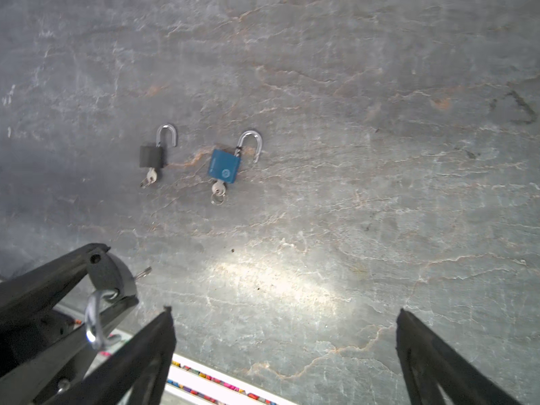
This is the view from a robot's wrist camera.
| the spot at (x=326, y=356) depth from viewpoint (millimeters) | 304 |
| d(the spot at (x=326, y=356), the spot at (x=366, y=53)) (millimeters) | 367 |
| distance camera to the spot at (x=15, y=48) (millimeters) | 388 |
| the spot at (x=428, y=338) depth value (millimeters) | 71 |
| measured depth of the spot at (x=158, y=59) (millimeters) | 330 |
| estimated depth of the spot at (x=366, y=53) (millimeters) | 266 |
